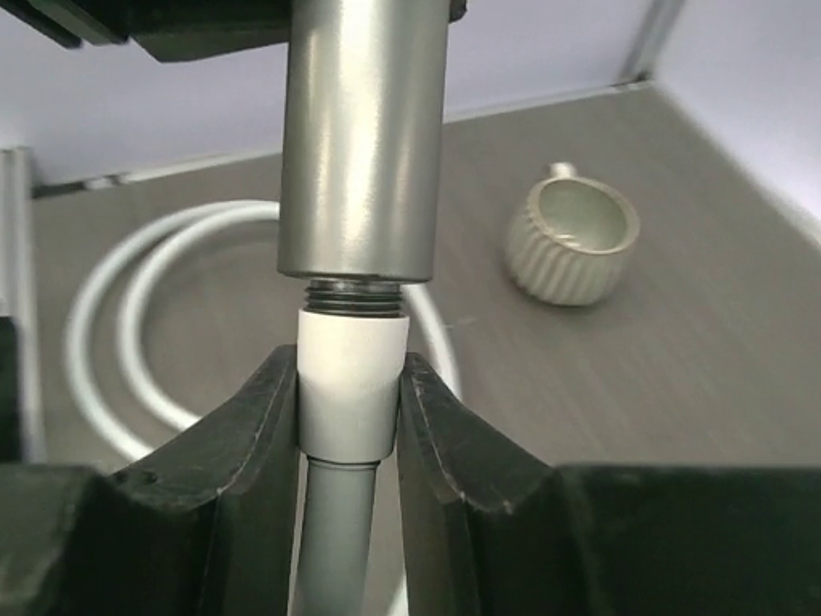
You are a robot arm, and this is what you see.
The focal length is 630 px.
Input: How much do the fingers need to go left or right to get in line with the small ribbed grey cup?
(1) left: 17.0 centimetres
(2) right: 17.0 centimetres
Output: 2
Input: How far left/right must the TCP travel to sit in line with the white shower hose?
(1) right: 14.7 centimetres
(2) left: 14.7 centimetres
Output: 2
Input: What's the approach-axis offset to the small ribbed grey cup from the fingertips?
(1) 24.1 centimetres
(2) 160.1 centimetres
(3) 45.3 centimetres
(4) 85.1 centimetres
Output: 1
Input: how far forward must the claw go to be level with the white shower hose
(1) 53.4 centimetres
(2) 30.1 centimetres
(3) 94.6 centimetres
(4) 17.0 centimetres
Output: 2
